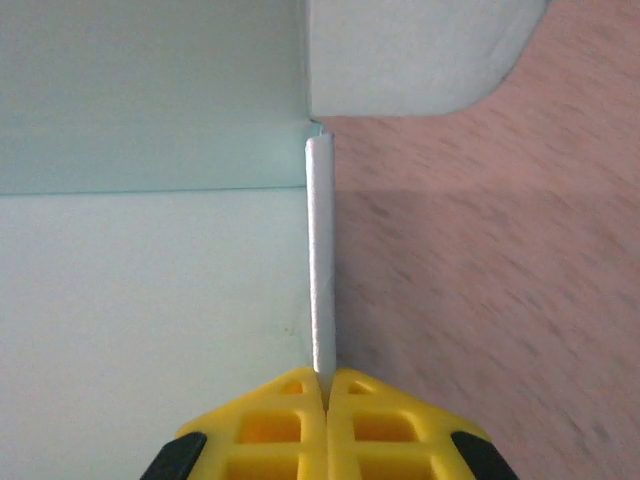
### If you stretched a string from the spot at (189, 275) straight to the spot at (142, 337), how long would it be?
about 2.6 cm

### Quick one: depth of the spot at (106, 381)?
about 13.2 cm

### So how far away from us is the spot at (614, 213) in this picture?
about 14.5 cm

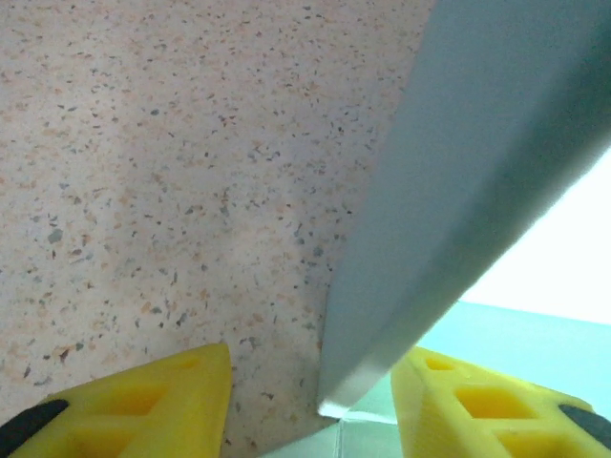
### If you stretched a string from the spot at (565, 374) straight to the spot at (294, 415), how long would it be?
about 8.5 cm

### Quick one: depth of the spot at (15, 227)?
about 11.9 cm

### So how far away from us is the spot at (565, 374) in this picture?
about 11.4 cm

